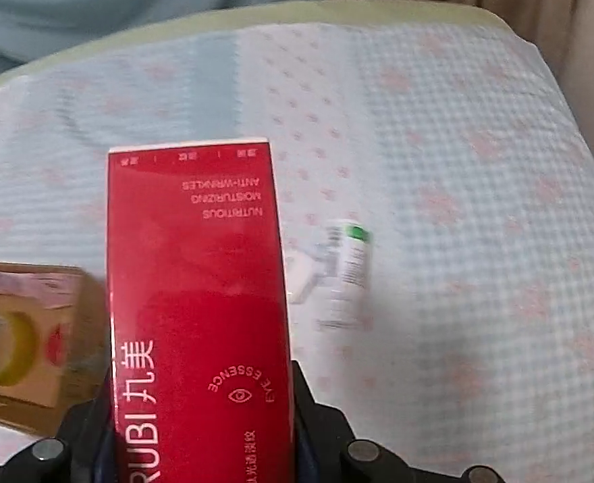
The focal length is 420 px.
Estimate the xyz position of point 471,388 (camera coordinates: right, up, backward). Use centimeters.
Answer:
(18.2, -14.0, -37.2)

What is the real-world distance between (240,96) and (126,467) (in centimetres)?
55.1

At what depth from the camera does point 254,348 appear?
88mm

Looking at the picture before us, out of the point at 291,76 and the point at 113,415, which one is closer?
the point at 113,415

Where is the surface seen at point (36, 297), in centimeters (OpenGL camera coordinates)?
(-30.4, -6.4, -41.4)

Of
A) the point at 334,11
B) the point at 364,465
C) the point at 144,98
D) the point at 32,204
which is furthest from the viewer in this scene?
the point at 334,11

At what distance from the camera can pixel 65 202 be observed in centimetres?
51.0

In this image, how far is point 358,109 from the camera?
0.54m

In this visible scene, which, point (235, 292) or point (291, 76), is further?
point (291, 76)

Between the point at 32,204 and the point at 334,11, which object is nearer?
the point at 32,204

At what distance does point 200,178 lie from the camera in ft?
0.31

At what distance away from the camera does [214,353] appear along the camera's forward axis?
86 mm

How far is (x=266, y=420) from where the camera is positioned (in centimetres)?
8.4

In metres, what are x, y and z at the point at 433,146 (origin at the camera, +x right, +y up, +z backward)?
(0.178, 0.119, -0.501)

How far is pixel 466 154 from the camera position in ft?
1.62

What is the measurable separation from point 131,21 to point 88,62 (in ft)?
1.05

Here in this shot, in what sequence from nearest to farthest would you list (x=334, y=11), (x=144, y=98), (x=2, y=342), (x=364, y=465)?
(x=364, y=465), (x=2, y=342), (x=144, y=98), (x=334, y=11)

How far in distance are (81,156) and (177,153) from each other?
21.38 inches

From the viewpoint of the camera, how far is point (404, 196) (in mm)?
473

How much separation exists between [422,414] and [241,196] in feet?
1.16

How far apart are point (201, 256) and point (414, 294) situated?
36.6cm

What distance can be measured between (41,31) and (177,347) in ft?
3.69

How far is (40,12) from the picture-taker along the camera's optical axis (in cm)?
77.7
